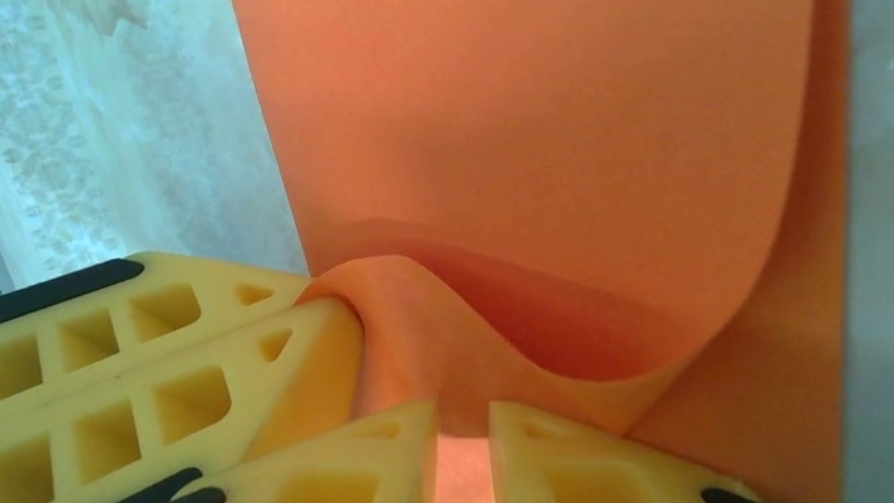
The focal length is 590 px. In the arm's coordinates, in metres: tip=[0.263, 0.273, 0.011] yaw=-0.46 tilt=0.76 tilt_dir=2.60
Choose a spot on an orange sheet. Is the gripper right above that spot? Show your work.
Orange sheet: at (530, 57)
Where the gripper would land: (467, 427)
Error right in the picture ≈ 0.010 m
Error up in the picture ≈ 0.059 m
Picture right, in the arm's axes = (cos(yaw), sin(yaw)) = (cos(-0.46), sin(-0.46)) = (0.896, -0.444)
Picture up, in the arm's axes = (-sin(yaw), cos(yaw)) = (0.444, 0.896)
Move = error right × picture right + error up × picture up = 0.010 × (0.896, -0.444) + 0.059 × (0.444, 0.896) = (0.035, 0.048) m
Goal = tip + move = (0.263, 0.273) + (0.035, 0.048) = (0.298, 0.321) m
Length of the move = √(0.035² + 0.048²) = 0.059 m
Lined up (within 0.02 m)? 0.059 ≥ 0.02, so no
